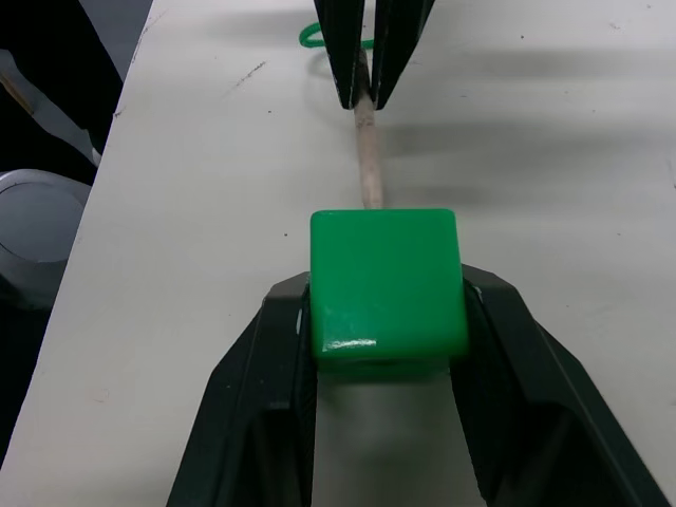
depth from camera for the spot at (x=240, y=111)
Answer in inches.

About 5.4 inches

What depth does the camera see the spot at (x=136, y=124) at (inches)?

About 5.4 inches

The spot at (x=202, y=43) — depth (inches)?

About 6.1 inches

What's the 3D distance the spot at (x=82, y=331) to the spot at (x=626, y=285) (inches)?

About 5.5 inches

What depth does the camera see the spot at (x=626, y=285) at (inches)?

About 4.1 inches

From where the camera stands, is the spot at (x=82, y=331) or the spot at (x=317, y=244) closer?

The spot at (x=317, y=244)

